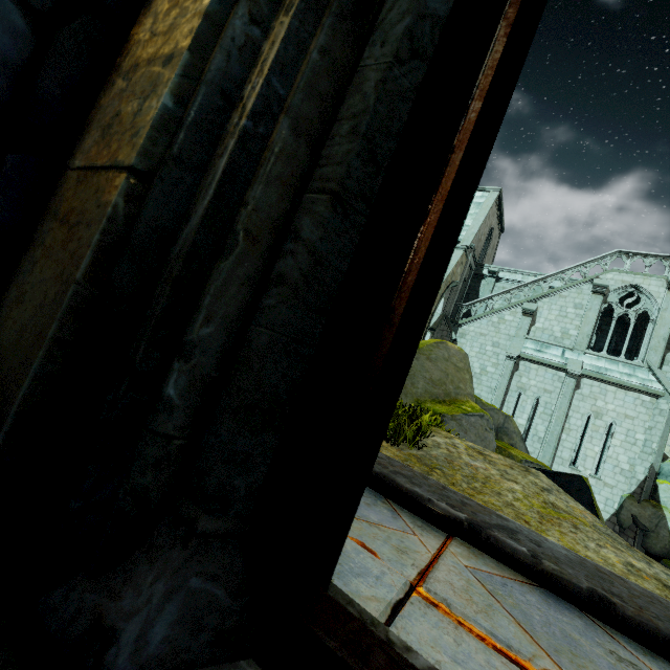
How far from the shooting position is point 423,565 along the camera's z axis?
1593 mm

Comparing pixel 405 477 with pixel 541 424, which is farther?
pixel 541 424

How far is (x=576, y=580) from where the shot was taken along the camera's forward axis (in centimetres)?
181

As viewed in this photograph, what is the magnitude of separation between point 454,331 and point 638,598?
22.7 meters

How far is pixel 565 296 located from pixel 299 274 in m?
25.0

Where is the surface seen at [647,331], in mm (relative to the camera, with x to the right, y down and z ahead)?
(17374, -204, 18625)

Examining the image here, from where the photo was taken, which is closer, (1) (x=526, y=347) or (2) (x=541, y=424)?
(2) (x=541, y=424)

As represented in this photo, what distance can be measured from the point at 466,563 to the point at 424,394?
27.7 ft

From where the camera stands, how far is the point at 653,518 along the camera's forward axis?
51.2ft

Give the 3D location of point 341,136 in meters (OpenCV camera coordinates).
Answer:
(0.01, -0.39, 0.65)

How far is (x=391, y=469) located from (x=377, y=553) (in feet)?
3.62

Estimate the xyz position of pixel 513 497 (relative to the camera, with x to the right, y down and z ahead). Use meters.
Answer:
(2.01, 1.84, 3.78)

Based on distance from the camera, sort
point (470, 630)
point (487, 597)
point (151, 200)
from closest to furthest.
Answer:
point (151, 200) < point (470, 630) < point (487, 597)

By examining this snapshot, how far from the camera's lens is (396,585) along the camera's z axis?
131cm

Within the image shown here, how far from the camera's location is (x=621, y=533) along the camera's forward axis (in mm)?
16141

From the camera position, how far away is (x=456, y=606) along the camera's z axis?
134 centimetres

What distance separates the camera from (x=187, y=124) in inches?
24.4

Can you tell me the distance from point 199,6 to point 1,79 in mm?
447

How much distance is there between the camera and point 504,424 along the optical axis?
12477 millimetres

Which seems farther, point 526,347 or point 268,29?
point 526,347

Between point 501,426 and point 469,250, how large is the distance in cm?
1514

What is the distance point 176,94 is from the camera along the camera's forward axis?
25.2 inches

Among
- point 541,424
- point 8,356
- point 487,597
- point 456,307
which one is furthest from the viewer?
point 456,307
